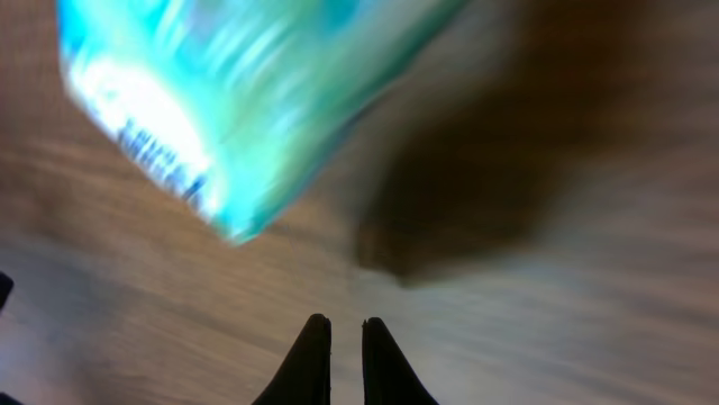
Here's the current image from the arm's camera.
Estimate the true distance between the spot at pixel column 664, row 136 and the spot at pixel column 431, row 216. About 46 millimeters.
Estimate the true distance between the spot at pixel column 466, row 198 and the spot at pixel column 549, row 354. About 50 millimeters.
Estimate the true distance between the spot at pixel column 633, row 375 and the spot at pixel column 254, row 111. About 111 millimeters.
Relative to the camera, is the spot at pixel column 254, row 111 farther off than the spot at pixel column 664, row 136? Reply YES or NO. YES.
